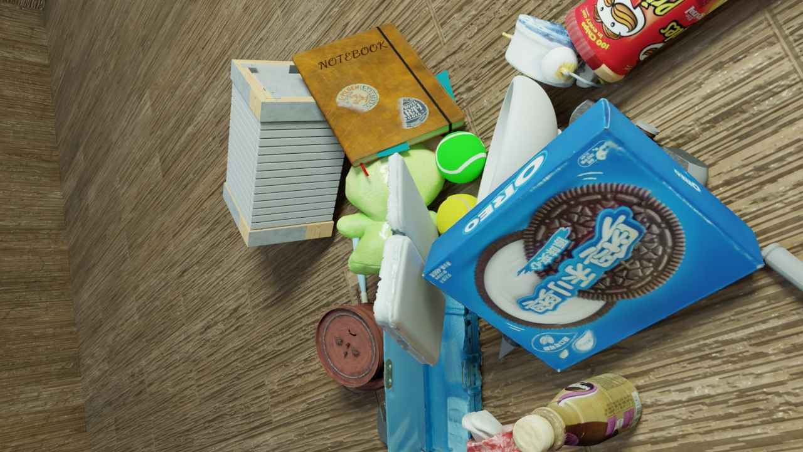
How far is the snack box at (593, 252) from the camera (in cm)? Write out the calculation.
Edges: (504, 334), (690, 172)
True size ≈ 23.4 cm
Size in the image = √((690 - 504)² + (334 - 172)²) = 247 px
Focal length ≈ 580 px
Distance from the camera = focal length · true size / size in the image = 580 · 23.4 / 247 = 54.9 cm
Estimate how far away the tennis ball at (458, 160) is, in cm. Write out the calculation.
Edges: (460, 131), (460, 183)
True size ≈ 6.7 cm
Size in the image = 183 - 131 = 52 px
Distance from the camera = focal length · true size / size in the image = 580 · 6.7 / 52 = 74.7 cm
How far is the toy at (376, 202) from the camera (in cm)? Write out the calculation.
Edges: (434, 153), (348, 268)
True size ≈ 19.2 cm
Size in the image = √((434 - 348)² + (268 - 153)²) = 144 px
Distance from the camera = focal length · true size / size in the image = 580 · 19.2 / 144 = 77.3 cm
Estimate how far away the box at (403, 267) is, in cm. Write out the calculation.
Edges: (396, 153), (435, 364)
True size ≈ 23.6 cm
Size in the image = √((435 - 396)² + (364 - 153)²) = 215 px
Distance from the camera = focal length · true size / size in the image = 580 · 23.6 / 215 = 63.7 cm
